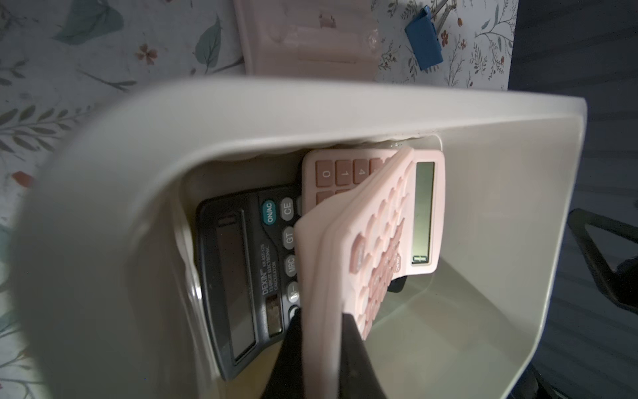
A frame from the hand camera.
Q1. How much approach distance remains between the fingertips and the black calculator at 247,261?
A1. Approximately 0.059 m.

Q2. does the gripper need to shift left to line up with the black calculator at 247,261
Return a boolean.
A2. true

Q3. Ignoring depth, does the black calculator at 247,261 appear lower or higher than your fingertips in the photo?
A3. Higher.

